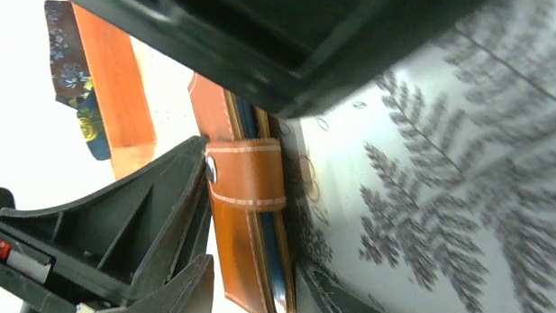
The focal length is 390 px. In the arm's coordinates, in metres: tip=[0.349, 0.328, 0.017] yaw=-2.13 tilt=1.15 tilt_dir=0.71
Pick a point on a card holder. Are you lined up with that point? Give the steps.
Card holder: pixel (245, 179)
Where the gripper would land if lowered straight down: (253, 263)
Error right in the picture ≈ -0.002 m
Error up in the picture ≈ 0.035 m
Picture right, in the arm's axes = (cos(yaw), sin(yaw)) = (cos(-2.13), sin(-2.13)) = (-0.531, -0.848)
Picture up, in the arm's axes = (-sin(yaw), cos(yaw)) = (0.848, -0.531)
Move = error right × picture right + error up × picture up = -0.002 × (-0.531, -0.848) + 0.035 × (0.848, -0.531) = (0.031, -0.017) m
Target = tip + move = (0.349, 0.328) + (0.031, -0.017) = (0.380, 0.311) m
Distance to move = √(0.031² + (-0.017)²) = 0.035 m
Lined up (within 0.02 m)? 0.035 ≥ 0.02, so no
